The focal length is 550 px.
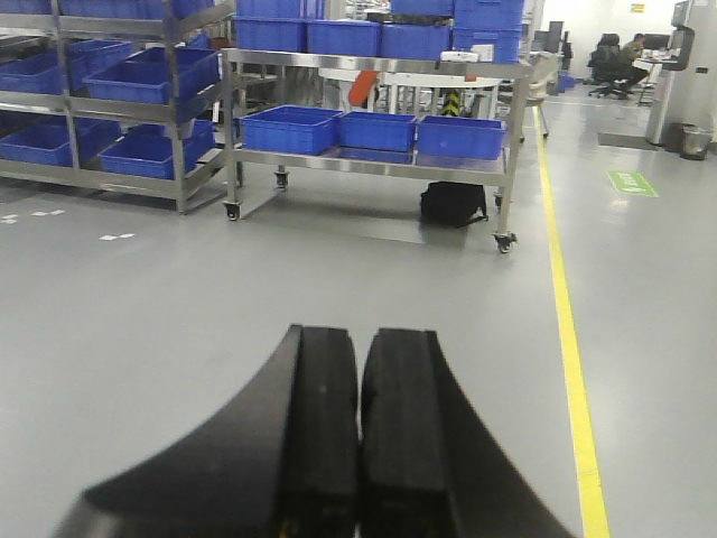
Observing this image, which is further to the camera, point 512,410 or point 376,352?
point 512,410

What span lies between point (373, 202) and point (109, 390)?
2.018 metres

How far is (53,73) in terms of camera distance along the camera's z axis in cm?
294.9

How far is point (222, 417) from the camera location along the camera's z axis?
0.082 m

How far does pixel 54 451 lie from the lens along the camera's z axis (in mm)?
1323

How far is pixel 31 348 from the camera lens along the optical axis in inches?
68.03

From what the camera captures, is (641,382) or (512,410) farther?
(641,382)

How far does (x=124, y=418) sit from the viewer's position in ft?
4.713

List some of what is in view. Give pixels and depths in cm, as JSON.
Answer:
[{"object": "black bag", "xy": [452, 203], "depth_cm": 293.6}, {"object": "wheeled steel cart", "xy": [370, 165], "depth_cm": 263.9}]

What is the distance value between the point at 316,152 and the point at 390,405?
8.995 feet

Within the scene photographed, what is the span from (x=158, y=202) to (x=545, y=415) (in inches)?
91.98

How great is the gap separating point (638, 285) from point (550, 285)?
389 mm

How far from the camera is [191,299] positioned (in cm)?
205.4

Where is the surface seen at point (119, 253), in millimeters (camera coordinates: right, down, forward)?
(-979, 45, 2420)

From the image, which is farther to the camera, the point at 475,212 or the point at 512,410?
the point at 475,212

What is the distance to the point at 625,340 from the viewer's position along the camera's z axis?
1.946 metres

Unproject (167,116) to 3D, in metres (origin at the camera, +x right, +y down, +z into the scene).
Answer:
(-0.875, -0.630, 2.750)

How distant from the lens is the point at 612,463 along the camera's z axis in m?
1.378
